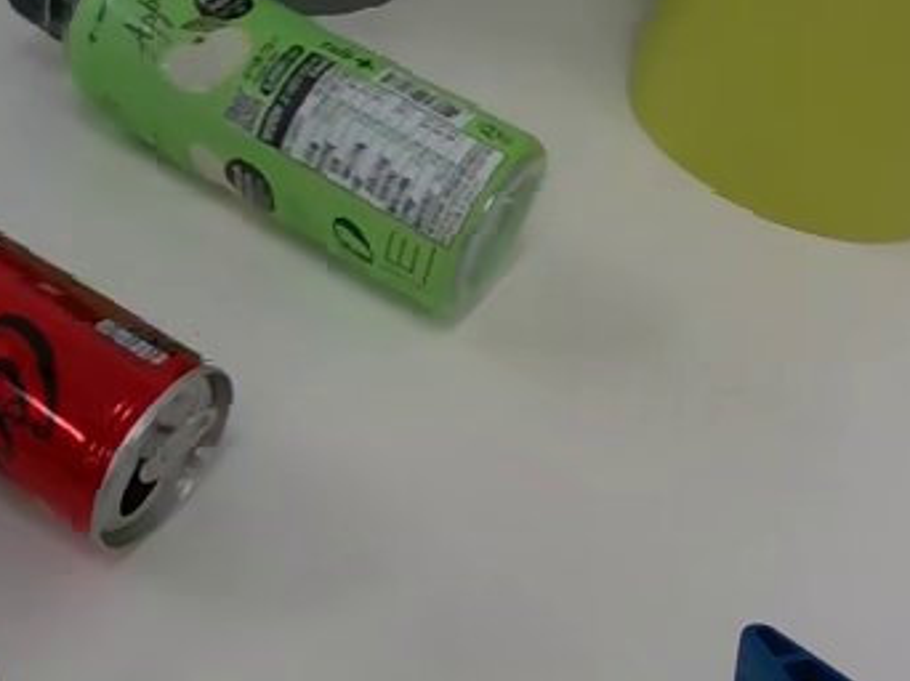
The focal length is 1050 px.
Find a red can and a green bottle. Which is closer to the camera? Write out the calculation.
Red can: at (75, 400), depth: about 23.7 cm
Green bottle: at (389, 176), depth: about 31.4 cm
Depths: 23.7 < 31.4
Closer: red can
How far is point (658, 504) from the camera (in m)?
0.313
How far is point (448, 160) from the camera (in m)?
0.310
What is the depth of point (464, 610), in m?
0.275
